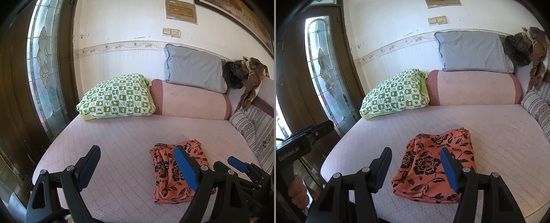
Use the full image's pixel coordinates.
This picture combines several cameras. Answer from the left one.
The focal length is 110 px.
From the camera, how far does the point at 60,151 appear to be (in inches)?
16.63

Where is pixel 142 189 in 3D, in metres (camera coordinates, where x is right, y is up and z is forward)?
(0.020, -0.251, 0.308)

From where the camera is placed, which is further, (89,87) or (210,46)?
(89,87)

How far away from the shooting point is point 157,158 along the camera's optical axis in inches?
14.37

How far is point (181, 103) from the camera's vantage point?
75.7 centimetres

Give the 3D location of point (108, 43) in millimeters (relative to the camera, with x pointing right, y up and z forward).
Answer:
(-288, 759, 855)

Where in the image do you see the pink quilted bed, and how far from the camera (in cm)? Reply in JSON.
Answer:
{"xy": [120, 137], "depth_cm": 54.8}

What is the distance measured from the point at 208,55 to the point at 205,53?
0.101 feet

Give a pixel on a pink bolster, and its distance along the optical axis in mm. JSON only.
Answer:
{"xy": [190, 101], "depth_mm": 748}

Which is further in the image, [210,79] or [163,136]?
[210,79]

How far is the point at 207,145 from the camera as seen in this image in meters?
0.482

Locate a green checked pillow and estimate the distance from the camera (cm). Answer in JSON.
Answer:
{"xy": [118, 97], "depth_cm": 65.5}

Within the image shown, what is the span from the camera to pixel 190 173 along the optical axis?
0.072 metres

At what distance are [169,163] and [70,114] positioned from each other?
112.9 centimetres

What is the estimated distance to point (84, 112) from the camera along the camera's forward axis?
618mm

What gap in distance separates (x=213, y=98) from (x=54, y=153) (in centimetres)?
120.9

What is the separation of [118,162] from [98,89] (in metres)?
0.518

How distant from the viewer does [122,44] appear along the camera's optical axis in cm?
85.2

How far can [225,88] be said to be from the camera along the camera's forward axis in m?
0.762

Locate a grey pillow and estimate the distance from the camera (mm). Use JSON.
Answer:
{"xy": [193, 68], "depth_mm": 747}

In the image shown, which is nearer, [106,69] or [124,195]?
[124,195]
